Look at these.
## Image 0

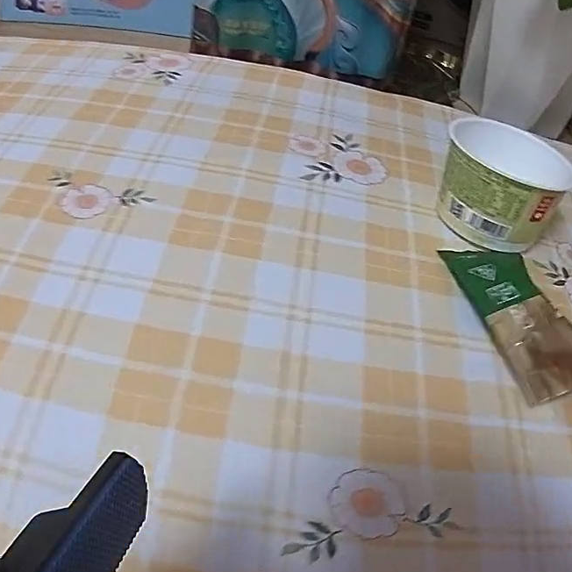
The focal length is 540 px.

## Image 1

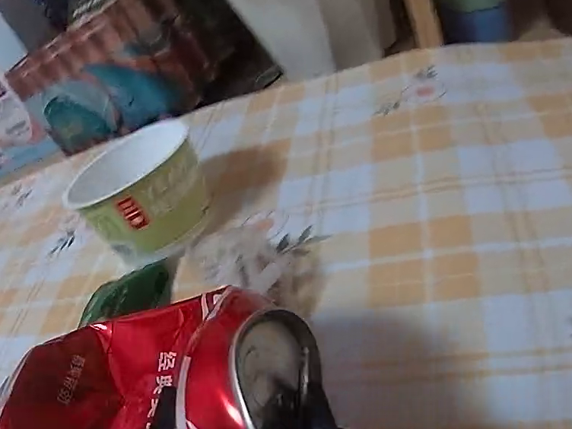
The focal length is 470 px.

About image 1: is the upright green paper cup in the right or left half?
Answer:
Left.
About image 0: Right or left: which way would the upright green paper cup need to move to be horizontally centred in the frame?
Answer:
Left.
